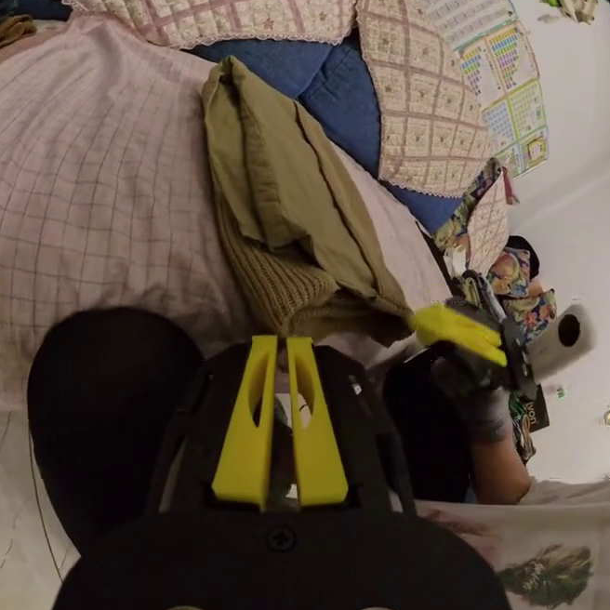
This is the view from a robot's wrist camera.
camera to the surface at column 290, row 520 distance pls

4.5 cm

camera to the surface at column 163, row 319 distance pls

22.3 cm

camera to the surface at column 394, row 313 distance pls

36.8 cm

camera to the surface at column 123, row 250 distance pls

19.5 cm

camera to the surface at column 201, row 209 distance pls

26.1 cm

camera to the surface at column 147, row 353 distance pls

19.9 cm

What distance is the surface at column 429, row 218 from the camera at?

140.3 cm

